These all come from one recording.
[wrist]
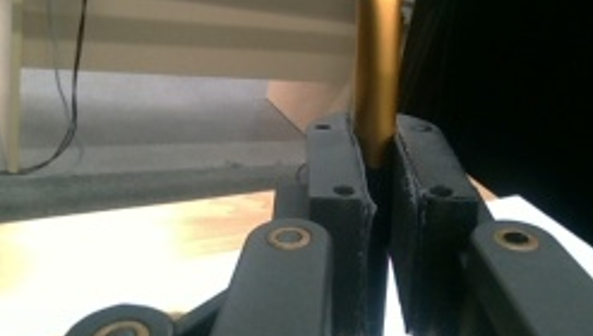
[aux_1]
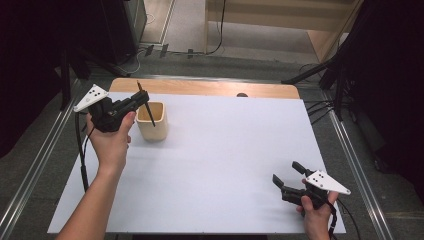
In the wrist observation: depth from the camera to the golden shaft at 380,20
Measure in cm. About 9.5 cm
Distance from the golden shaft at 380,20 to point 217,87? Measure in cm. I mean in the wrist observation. About 246.1 cm
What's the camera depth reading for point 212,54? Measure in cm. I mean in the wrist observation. About 167.9 cm
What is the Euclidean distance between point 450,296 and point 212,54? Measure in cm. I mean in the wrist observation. About 166.9 cm
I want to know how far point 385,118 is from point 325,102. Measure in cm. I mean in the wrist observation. About 194.2 cm
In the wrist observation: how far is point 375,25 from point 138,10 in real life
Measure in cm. About 152.5 cm
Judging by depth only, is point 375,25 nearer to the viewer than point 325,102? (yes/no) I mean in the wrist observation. Yes
